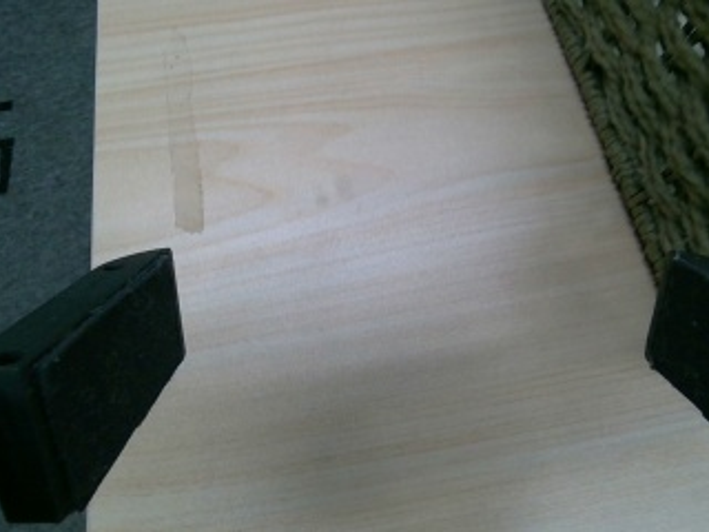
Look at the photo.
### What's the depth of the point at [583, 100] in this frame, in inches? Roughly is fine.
approximately 7 in

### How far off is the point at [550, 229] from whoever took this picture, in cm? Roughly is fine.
approximately 15 cm

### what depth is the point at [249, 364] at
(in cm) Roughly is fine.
approximately 14 cm

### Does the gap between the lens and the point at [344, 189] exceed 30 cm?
no

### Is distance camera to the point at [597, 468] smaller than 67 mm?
no

